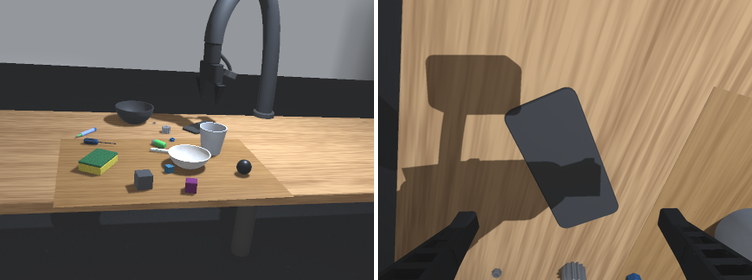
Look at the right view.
Prompt: Is the phone at (562, 157) less than 30 cm out from the lens? Return JSON.
Response: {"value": true}

Prompt: Is the gear at (574, 272) less than 55 cm out from the lens? Return JSON.
Response: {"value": true}

Prompt: Is the nut at (496, 273) less than 44 cm out from the lens? Return JSON.
Response: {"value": true}

Prompt: Is point (422, 158) less than 8.4 cm out from the lens? Return JSON.
Response: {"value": false}

Prompt: Is point (721, 45) less than 8 cm out from the lens? Return JSON.
Response: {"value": false}

Prompt: Is point (743, 15) less than 40 cm out from the lens? Return JSON.
Response: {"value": true}

Prompt: Depth-wise, point (447, 7) or point (625, 154): which comes first? Return JSON.
Response: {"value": "point (447, 7)"}

Prompt: In the actual world, the gear at (574, 272) is how far from point (625, 154) in cm? Return JSON.
Response: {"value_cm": 15.2}

